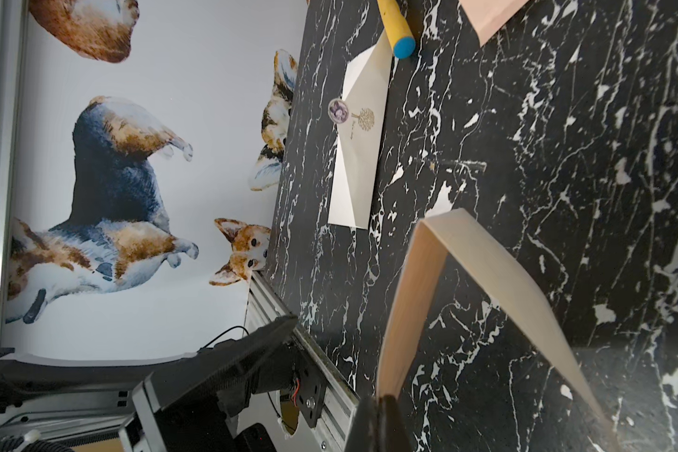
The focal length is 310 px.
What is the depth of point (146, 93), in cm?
56.9
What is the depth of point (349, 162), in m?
0.364
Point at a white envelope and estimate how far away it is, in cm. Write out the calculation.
Location: (364, 94)
Edges: (337, 125), (382, 131)
Span in pixels = √((382 − 337)² + (131 − 125)²) = 45 px
Real span ≈ 5.3 cm
Depth = focal length × real span ÷ span in pixels = 310 × 5.3 ÷ 45 = 36.5 cm
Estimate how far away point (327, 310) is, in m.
0.449
